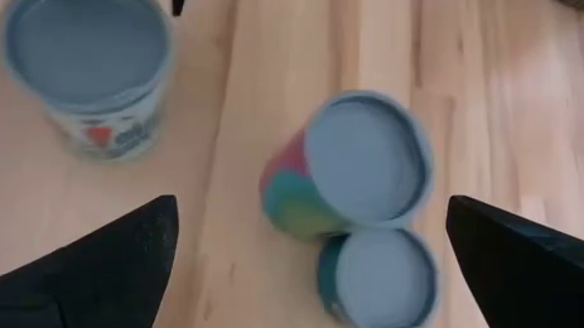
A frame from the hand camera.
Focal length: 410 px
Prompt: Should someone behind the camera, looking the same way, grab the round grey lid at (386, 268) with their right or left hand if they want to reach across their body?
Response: left

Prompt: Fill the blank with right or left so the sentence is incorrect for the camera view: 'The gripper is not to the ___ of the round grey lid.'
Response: left

